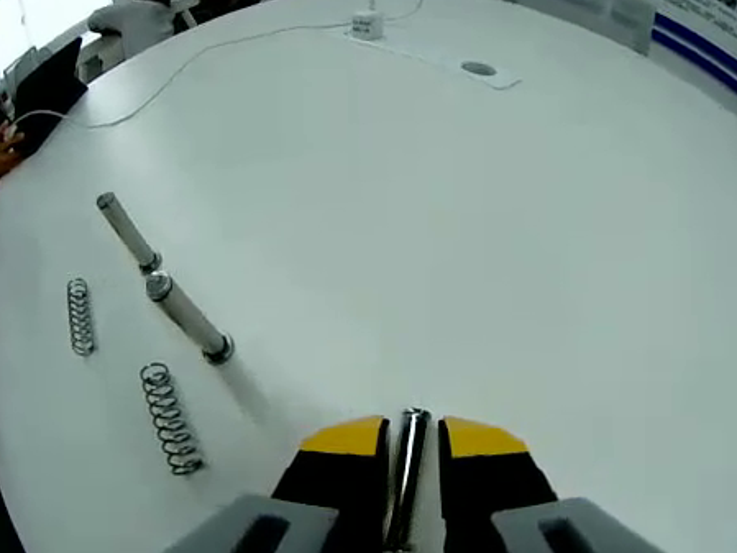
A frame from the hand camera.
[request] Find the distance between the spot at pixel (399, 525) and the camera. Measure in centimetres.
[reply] 10.2 cm
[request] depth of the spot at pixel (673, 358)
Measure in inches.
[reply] 5.2 in
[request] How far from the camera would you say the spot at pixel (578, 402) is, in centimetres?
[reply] 12.9 cm
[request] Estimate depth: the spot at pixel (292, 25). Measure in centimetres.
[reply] 45.8 cm
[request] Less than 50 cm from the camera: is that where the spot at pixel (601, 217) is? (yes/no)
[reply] yes
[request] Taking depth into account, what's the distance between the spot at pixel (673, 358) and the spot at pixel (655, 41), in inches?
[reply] 77.2 in
